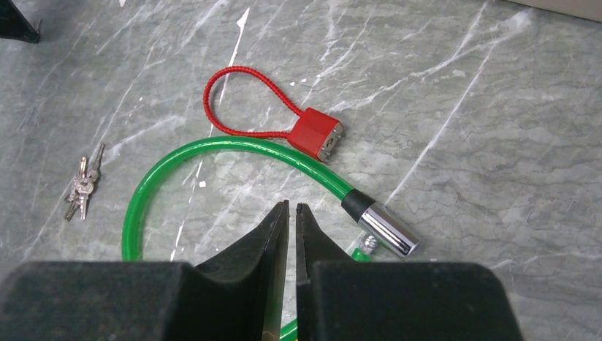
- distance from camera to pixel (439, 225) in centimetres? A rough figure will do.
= 22
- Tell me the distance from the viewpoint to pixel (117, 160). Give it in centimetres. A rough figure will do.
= 33
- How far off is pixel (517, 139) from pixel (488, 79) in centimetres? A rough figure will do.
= 5
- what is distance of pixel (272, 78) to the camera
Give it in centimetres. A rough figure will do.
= 29
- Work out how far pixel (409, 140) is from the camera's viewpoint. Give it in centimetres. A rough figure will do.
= 24
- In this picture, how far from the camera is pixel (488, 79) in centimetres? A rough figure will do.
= 22
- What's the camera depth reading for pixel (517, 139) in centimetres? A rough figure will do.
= 21
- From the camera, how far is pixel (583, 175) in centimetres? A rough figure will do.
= 20
